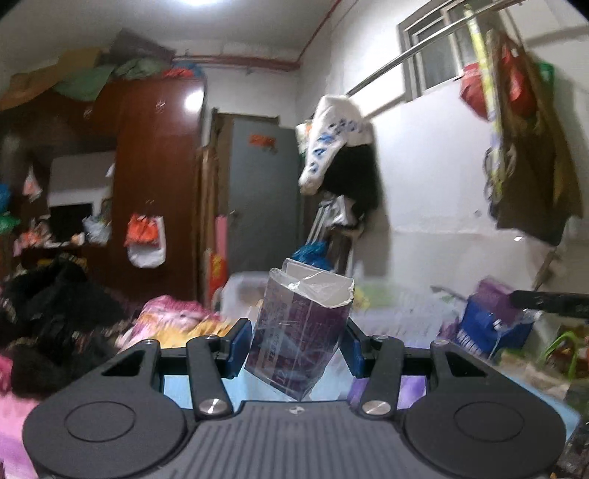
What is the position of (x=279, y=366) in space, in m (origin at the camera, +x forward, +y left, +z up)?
(0.127, 0.008, -0.063)

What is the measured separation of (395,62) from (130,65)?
2.473m

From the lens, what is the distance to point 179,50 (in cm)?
248.0

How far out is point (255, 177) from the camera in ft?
9.141

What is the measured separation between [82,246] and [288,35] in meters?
3.067

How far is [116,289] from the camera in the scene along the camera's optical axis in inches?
84.62

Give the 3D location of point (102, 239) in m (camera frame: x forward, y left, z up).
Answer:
(2.163, 1.816, 0.042)

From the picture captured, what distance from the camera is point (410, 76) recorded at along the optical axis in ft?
4.064

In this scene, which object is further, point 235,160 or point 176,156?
point 235,160

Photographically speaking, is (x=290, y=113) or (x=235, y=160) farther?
(x=290, y=113)

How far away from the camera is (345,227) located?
65.59 inches

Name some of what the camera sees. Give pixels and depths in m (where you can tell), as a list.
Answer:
- purple packet (298, 334): 0.124 m
- white basket (401, 302)

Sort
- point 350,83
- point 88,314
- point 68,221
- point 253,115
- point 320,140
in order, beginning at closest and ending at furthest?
point 88,314 < point 320,140 < point 350,83 < point 68,221 < point 253,115

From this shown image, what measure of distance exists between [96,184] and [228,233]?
5.387 feet

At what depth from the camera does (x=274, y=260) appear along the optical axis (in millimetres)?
2905

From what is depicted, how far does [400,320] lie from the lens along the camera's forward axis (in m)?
0.276

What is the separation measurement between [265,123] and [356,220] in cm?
178.0

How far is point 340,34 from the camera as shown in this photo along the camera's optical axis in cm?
189.8
